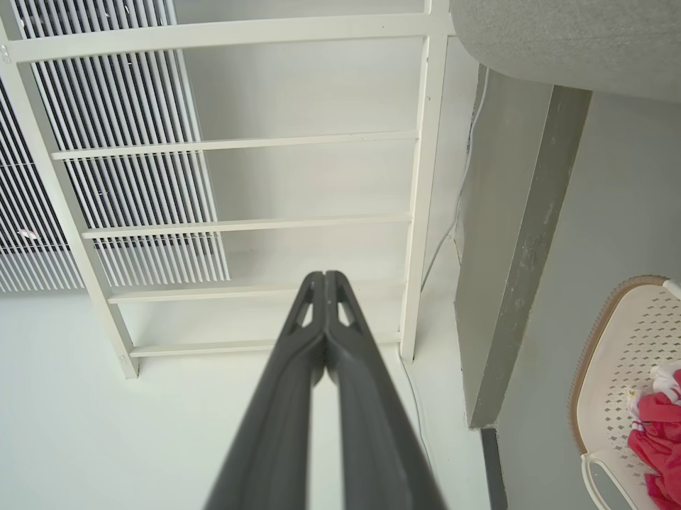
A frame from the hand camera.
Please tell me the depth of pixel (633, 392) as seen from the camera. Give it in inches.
Estimated at 18.9 in.

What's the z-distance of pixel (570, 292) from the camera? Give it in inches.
27.5 in, roughly.

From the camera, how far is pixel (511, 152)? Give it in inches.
29.4 in or so.

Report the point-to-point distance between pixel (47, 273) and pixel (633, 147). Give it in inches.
About 60.0 in, straight-line.

